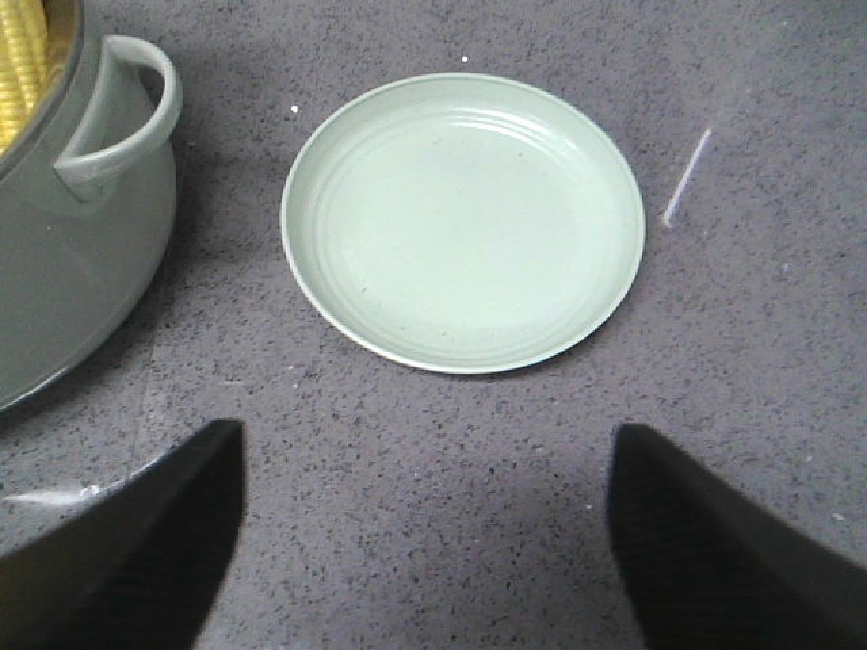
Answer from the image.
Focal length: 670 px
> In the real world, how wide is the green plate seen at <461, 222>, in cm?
19.9 cm
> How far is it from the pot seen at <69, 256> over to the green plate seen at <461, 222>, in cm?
20.2 cm
